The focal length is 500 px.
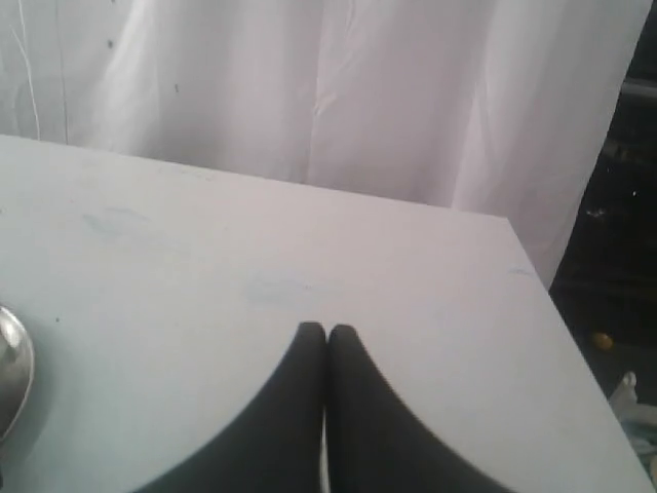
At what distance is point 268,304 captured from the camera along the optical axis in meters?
0.51

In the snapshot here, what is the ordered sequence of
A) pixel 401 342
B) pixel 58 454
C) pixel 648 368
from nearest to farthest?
pixel 58 454
pixel 401 342
pixel 648 368

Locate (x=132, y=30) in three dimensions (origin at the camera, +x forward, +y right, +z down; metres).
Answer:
(0.725, -0.276, -0.275)

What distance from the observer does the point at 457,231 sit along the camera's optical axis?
0.71m

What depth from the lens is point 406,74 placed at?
2.380ft

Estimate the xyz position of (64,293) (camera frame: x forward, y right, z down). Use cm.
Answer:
(48.4, -25.0, 6.6)

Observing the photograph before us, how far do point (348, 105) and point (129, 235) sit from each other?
36.1 centimetres

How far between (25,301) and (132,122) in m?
0.40

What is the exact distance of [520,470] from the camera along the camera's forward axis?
37.5 centimetres

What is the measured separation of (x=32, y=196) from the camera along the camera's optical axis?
63.9 cm

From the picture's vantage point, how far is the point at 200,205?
0.67 metres

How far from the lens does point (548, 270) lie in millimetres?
865

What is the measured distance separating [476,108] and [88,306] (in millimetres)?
571

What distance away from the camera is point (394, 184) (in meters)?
0.81

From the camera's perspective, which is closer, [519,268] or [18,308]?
[18,308]

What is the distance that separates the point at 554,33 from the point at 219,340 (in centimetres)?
58.4

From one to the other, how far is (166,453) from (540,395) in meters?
0.31

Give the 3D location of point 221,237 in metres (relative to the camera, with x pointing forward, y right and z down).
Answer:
(0.611, -0.128, 0.017)

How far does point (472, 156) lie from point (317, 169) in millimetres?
240

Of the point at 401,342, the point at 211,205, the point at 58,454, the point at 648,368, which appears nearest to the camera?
the point at 58,454

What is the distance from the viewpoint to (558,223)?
32.45 inches

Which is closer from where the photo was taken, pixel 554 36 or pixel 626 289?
pixel 554 36

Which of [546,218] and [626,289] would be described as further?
[626,289]
